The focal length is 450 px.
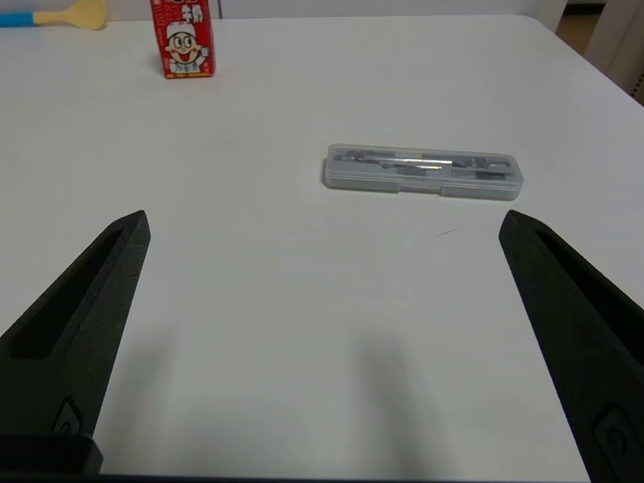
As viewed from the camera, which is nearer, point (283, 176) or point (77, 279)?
point (77, 279)

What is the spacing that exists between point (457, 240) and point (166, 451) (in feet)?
0.672

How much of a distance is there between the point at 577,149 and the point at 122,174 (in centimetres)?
35.9

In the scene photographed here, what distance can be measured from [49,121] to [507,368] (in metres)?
0.408

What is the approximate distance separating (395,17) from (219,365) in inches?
21.45

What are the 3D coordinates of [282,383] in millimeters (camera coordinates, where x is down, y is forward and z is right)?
(68, 210, -19)

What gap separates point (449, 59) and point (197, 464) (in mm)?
474

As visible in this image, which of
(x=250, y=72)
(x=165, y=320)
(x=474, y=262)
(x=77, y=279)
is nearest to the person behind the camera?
(x=77, y=279)

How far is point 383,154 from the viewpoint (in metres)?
0.331

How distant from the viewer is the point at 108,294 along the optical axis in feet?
0.337

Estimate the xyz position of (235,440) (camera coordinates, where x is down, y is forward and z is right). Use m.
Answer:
(0.087, 0.190, -0.038)

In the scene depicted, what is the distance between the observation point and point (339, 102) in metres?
0.420

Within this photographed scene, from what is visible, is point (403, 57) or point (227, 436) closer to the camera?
point (227, 436)

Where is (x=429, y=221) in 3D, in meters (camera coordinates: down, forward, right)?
(-0.013, 0.301, 0.070)

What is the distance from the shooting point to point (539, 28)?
1.905 ft

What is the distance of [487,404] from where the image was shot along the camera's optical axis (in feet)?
0.687

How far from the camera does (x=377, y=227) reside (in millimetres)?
294

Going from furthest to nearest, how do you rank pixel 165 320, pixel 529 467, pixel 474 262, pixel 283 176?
1. pixel 283 176
2. pixel 474 262
3. pixel 165 320
4. pixel 529 467

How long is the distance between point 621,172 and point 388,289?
0.223 metres

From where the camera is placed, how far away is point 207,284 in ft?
0.825

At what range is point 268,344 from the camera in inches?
8.86

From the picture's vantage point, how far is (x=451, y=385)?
21.5cm

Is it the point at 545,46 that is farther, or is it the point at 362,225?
the point at 545,46
